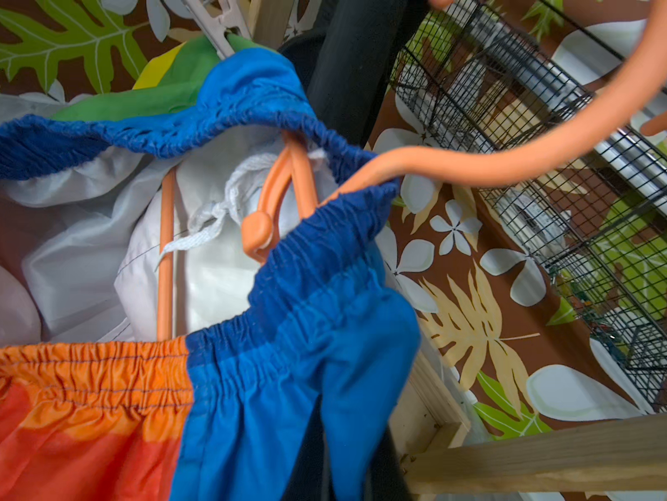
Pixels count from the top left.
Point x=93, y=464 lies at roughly 102 millimetres from the camera.
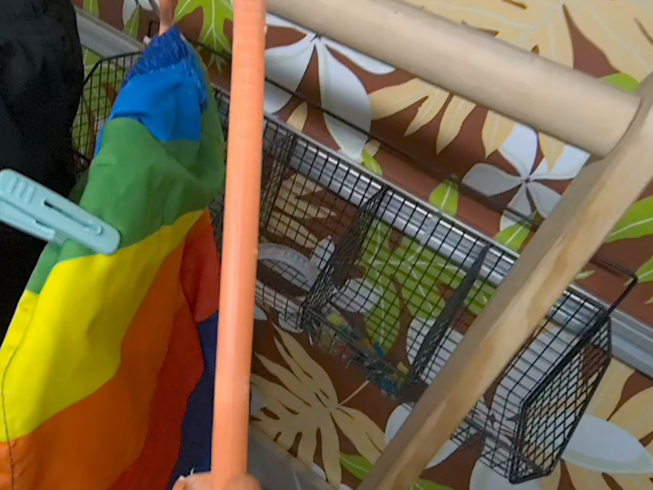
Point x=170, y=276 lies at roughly 305 millimetres from the camera.
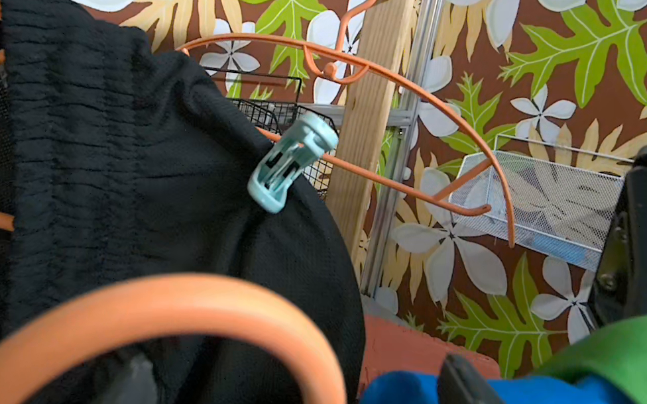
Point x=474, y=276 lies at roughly 940 millimetres from the camera.
